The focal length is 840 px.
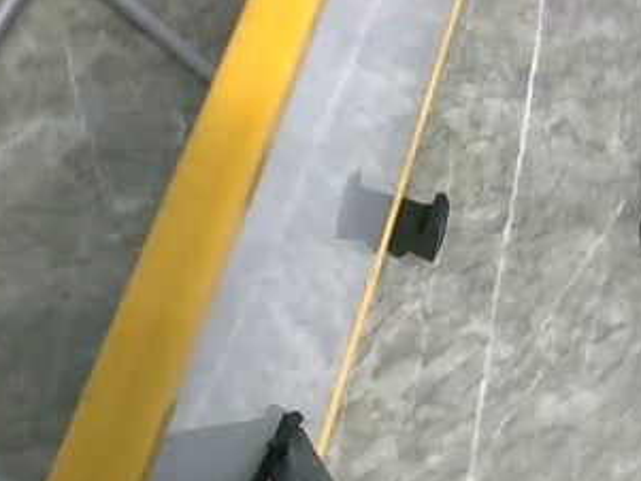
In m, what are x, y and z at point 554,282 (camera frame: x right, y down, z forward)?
(0.108, 0.020, 0.400)

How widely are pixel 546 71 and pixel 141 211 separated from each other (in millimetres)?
223

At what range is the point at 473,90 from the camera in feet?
1.222

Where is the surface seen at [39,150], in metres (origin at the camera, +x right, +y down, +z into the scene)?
(-0.083, -0.027, 0.245)

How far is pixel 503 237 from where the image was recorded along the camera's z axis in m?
0.379

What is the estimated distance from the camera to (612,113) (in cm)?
43.8

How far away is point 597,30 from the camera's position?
0.435 meters

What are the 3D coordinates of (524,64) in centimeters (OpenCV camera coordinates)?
(9.1, -7.8, 39.6)

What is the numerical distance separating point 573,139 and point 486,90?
0.213 feet

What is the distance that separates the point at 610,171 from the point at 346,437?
210 millimetres

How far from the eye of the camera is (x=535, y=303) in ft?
1.282

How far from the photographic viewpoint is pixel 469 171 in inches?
14.46

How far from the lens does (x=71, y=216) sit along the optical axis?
250 millimetres

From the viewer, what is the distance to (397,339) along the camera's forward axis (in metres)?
0.333

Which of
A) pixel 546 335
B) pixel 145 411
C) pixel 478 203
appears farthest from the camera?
pixel 546 335

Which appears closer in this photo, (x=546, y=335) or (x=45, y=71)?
(x=45, y=71)

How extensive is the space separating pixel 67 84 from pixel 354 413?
0.516ft

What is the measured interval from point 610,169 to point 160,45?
0.253 meters

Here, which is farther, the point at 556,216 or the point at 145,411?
the point at 556,216

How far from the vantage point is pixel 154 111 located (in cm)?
27.2

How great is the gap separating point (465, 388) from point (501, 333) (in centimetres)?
3.3

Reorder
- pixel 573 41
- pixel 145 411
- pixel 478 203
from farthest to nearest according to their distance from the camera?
pixel 573 41 > pixel 478 203 > pixel 145 411

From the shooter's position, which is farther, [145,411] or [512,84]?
[512,84]
